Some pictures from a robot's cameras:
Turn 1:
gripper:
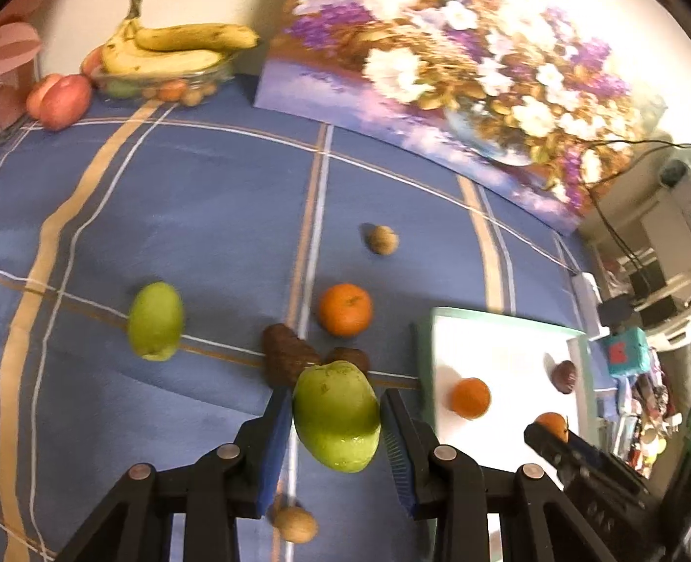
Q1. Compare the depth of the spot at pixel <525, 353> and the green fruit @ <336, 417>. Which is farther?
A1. The spot at pixel <525, 353>.

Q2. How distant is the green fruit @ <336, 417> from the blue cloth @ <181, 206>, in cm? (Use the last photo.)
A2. 21.3 centimetres.

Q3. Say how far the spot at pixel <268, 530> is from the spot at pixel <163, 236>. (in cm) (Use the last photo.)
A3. 22.9 centimetres.

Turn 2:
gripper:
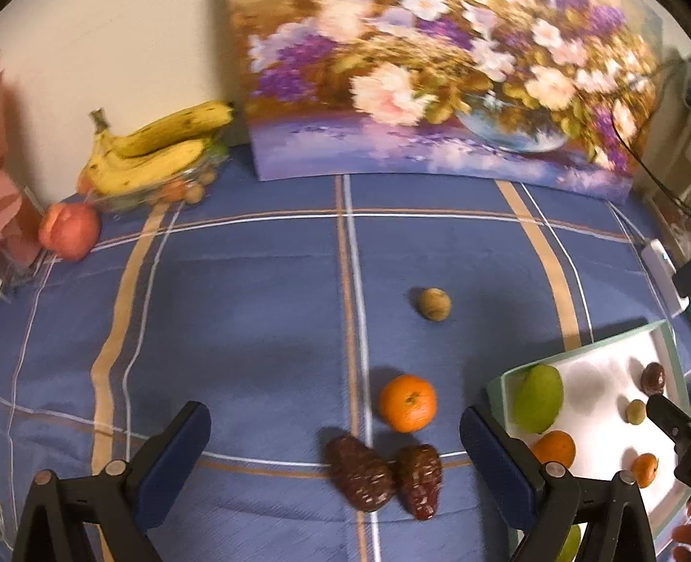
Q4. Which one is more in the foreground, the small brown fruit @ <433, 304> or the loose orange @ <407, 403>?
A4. The loose orange.

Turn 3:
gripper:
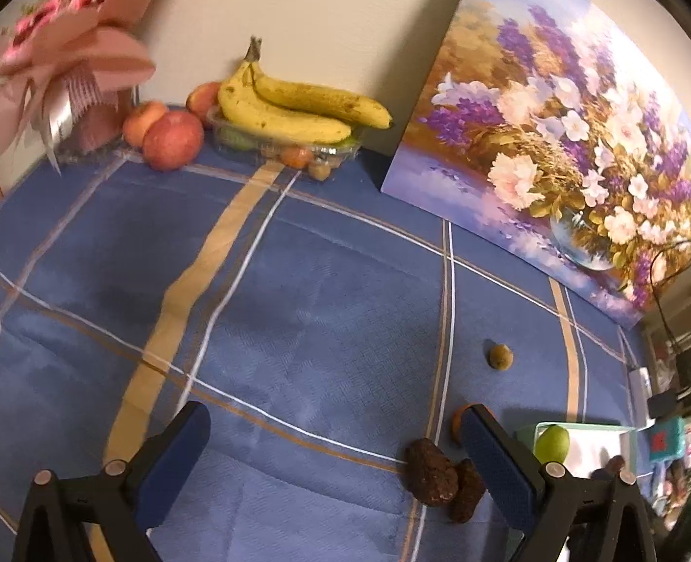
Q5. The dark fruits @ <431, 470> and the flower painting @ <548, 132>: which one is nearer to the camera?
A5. The dark fruits.

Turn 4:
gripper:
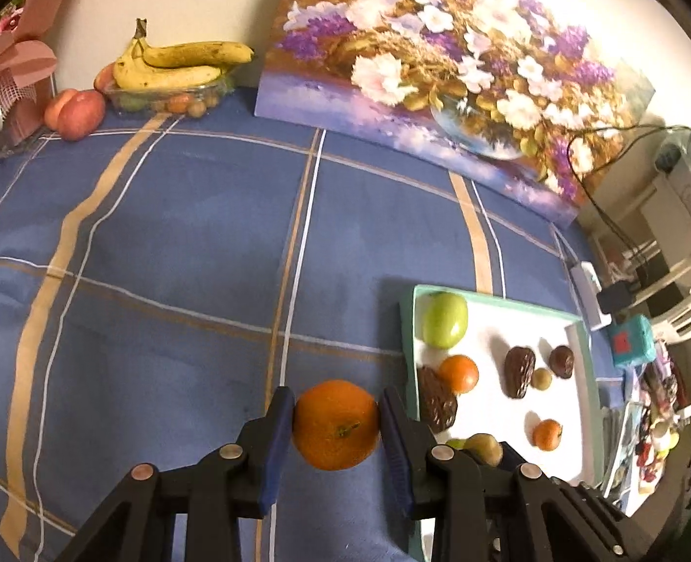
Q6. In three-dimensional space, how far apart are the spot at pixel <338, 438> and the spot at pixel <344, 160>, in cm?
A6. 32.1 centimetres.

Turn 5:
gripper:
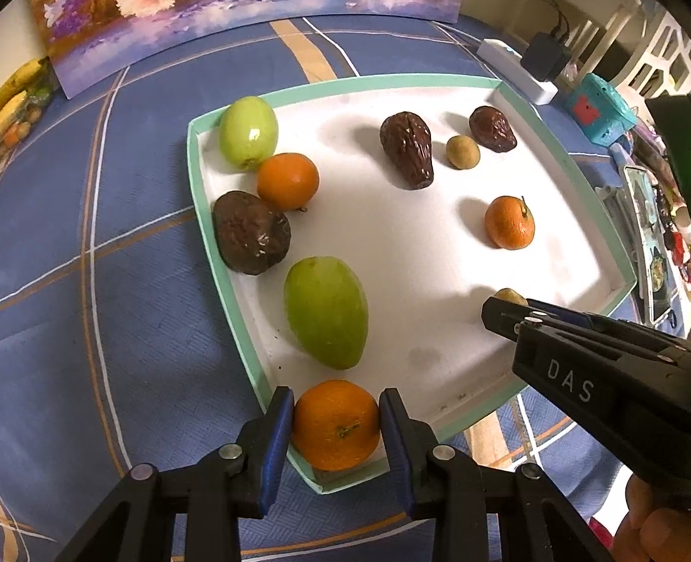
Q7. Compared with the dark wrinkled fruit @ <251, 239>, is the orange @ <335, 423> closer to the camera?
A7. Yes.

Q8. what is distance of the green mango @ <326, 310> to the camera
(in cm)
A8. 12.3 centimetres.

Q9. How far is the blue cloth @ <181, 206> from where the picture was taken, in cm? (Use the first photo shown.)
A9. 22.1 centimetres.

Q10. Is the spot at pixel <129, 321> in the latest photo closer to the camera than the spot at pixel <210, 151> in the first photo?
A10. Yes.

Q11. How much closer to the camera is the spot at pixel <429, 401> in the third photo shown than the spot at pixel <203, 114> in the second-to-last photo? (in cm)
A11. 10.1 centimetres.

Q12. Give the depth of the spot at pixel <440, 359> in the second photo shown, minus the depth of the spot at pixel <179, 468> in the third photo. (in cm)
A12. 14.7 centimetres.

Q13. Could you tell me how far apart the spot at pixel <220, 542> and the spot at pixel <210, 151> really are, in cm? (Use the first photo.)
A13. 30.5 centimetres.

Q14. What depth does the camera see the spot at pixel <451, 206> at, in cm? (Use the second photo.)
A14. 30.3 centimetres.

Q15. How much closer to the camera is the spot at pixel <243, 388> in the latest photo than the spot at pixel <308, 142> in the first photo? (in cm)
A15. 17.0 centimetres.

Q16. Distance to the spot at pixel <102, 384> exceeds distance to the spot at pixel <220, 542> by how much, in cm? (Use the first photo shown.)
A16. 10.5 centimetres.

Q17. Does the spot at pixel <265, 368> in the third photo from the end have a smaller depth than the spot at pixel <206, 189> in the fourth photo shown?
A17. Yes.

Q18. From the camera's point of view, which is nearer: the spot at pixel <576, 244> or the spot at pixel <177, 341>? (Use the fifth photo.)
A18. The spot at pixel <177, 341>.

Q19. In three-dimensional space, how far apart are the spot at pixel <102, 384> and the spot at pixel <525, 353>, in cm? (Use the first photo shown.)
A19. 39.6 centimetres.

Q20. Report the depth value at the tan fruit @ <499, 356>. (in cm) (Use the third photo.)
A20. 25.6 centimetres.

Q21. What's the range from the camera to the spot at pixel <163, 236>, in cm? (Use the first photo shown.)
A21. 20.5 centimetres.

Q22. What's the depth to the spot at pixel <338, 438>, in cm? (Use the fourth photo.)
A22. 10.0 centimetres.

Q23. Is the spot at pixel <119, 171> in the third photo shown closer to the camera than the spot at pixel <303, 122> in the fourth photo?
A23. Yes.

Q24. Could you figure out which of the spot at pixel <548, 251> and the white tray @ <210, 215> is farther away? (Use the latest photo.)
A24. The spot at pixel <548, 251>.

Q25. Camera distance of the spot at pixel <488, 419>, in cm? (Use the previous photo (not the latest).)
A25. 23.7 centimetres.

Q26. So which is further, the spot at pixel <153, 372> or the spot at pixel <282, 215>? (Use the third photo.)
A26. The spot at pixel <282, 215>.

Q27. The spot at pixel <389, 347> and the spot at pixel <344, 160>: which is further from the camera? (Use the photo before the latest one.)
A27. The spot at pixel <344, 160>.

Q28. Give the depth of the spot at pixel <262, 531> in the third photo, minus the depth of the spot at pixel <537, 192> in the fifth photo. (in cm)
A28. -6.8 centimetres.

